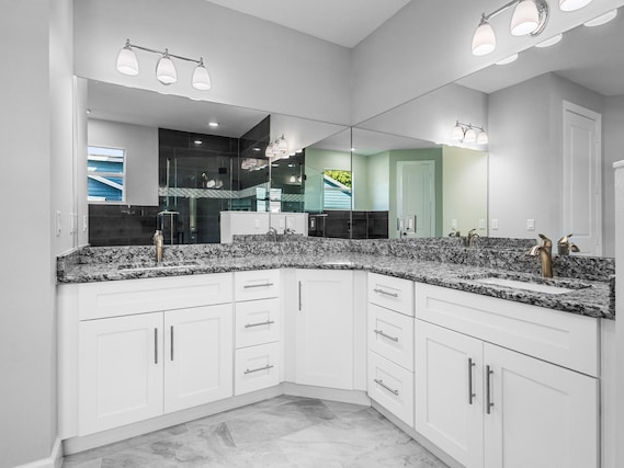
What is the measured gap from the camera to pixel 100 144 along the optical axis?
2324 mm

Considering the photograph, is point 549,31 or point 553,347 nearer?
point 553,347

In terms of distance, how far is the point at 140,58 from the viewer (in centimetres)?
244

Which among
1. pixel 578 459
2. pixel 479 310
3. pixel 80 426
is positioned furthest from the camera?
pixel 80 426

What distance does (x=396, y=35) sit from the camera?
2743mm

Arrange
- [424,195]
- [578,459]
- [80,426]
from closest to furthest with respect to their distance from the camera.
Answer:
[578,459], [80,426], [424,195]

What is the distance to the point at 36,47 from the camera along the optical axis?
5.17 ft

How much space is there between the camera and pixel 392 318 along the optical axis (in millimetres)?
1966

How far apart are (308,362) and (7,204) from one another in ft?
5.86

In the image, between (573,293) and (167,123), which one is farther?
(167,123)

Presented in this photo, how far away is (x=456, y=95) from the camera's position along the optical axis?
222 cm

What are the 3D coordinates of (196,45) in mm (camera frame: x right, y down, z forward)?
(-840, -1382, 2627)

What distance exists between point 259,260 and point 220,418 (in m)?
1.00

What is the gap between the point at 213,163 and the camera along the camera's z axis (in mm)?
2710

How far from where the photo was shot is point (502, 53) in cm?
192

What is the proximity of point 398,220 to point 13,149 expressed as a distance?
2.32m

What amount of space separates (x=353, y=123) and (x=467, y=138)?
133 centimetres

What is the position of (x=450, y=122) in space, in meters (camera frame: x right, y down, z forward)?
(0.90, -0.73, 2.27)

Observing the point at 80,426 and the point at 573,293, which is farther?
the point at 80,426

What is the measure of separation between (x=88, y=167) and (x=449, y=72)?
238cm

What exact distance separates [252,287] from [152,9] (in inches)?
79.8

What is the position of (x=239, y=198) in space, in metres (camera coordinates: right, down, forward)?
(-0.56, -0.28, 2.80)

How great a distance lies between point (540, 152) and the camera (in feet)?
5.74
